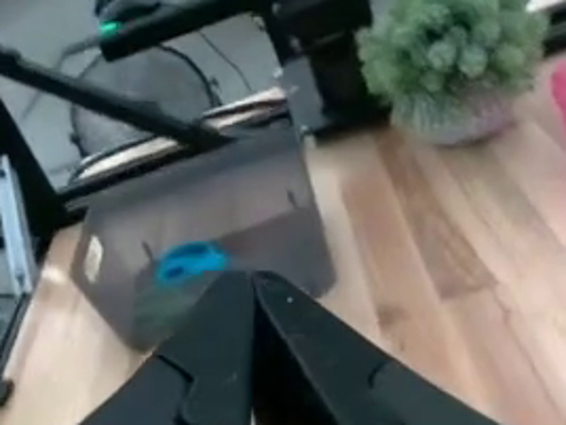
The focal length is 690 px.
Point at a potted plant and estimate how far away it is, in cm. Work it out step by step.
Pixel: (450, 47)
Edges: (385, 11), (522, 92)
Span in the image = √((522 - 385)² + (92 - 11)²) = 159 px
Physical span ≈ 12.6 cm
Distance from the camera = focal length × physical span / span in the image = 690 × 12.6 / 159 = 54.7 cm
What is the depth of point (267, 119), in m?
0.77
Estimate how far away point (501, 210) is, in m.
0.52
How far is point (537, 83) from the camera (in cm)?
64.3
